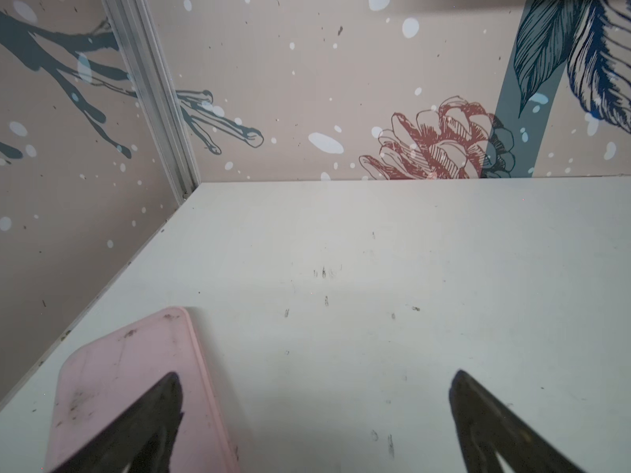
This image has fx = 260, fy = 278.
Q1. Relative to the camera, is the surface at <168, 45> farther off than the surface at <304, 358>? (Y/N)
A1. Y.

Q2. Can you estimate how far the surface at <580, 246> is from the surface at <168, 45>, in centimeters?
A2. The surface at <168, 45> and the surface at <580, 246> sit about 61.4 centimetres from each other.

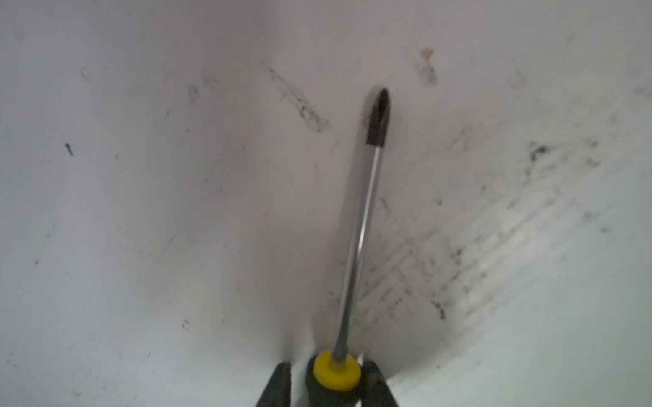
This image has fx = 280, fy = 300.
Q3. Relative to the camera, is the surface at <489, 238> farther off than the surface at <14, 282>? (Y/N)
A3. N.

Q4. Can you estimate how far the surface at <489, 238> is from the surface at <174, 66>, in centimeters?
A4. The surface at <174, 66> and the surface at <489, 238> sit about 9.8 centimetres from each other.

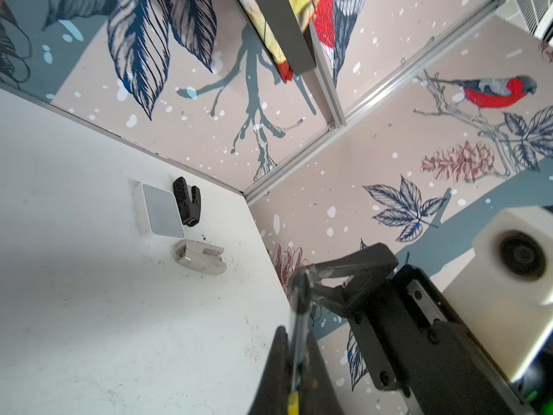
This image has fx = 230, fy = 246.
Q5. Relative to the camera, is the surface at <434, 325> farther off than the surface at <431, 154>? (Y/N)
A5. N.

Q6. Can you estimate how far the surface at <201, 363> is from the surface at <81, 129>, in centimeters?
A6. The surface at <81, 129> and the surface at <201, 363> sit about 40.5 centimetres from each other.

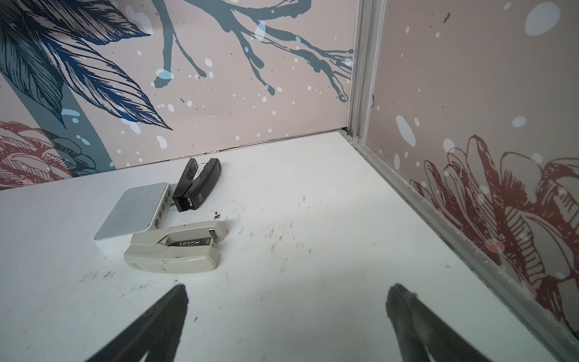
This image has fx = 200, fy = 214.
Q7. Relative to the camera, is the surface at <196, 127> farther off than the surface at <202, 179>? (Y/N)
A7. Y.

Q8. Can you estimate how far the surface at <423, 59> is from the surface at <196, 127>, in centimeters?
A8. The surface at <196, 127> and the surface at <423, 59> sit about 44.2 centimetres from each other.

